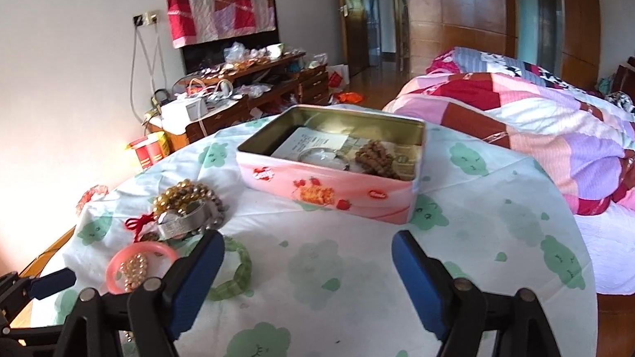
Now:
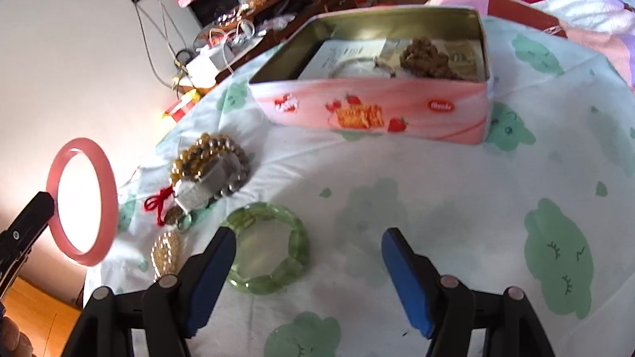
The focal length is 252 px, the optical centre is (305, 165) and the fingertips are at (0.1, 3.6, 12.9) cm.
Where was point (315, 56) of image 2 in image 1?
[289, 137]
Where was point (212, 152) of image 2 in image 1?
[193, 196]
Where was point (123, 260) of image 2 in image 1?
[95, 265]
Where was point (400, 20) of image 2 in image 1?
[362, 122]
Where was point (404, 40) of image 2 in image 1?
[362, 139]
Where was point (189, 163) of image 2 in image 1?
[174, 200]
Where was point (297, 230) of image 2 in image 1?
[259, 267]
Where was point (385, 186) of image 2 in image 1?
[329, 244]
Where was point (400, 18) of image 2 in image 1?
[362, 120]
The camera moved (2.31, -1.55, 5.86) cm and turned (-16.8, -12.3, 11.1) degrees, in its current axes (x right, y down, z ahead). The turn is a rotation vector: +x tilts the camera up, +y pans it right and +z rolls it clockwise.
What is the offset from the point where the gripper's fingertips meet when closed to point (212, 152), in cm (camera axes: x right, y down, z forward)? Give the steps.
Match in image 1: (193, 196)
Lens distortion: too large to triangulate
Depth: about 22.3 cm
Right of the camera: about -8.6 cm
Down from the camera: about -1.2 cm
From the fingertips = (right, down, depth) - fingertips = (-8.6, -1.2, 22.3) - (0.1, 3.6, 12.9) = (-8.7, -4.8, 9.4) cm
Would the fingertips close on that exact spot? no
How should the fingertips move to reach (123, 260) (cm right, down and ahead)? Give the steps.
Match in image 1: (95, 265)
Lens distortion: too large to triangulate
Depth: about 18.6 cm
Right of the camera: about -17.8 cm
Down from the camera: about 9.3 cm
From the fingertips = (right, down, depth) - fingertips = (-17.8, 9.3, 18.6) - (0.1, 3.6, 12.9) = (-17.9, 5.7, 5.7) cm
Would the fingertips close on that exact spot? no
